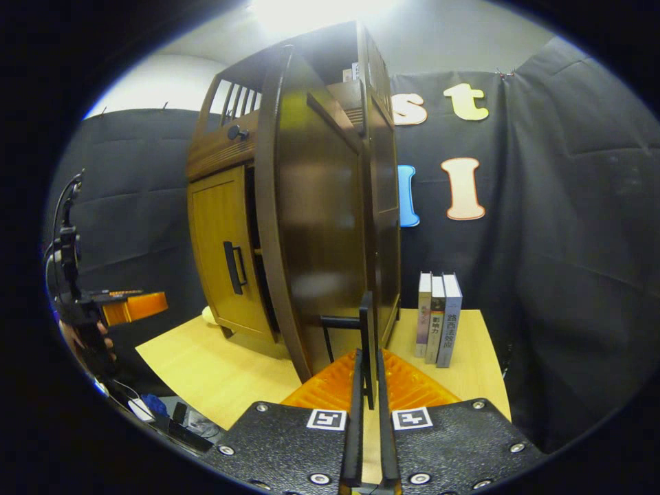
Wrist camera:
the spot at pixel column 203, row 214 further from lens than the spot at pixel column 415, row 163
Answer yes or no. no
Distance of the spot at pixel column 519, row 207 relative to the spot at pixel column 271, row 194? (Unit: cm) The spot at pixel column 519, row 207 lies at a distance from the spot at pixel column 271, row 194 of about 88.2 cm.
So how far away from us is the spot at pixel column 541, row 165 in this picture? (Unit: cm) The spot at pixel column 541, row 165 appears at a camera distance of 40.9 cm.
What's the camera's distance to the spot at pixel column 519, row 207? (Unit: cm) The distance between the camera and the spot at pixel column 519, row 207 comes out to 58.2 cm.
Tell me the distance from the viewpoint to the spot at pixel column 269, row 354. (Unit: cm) Looking through the camera, the spot at pixel column 269, row 354 is about 60.0 cm away.
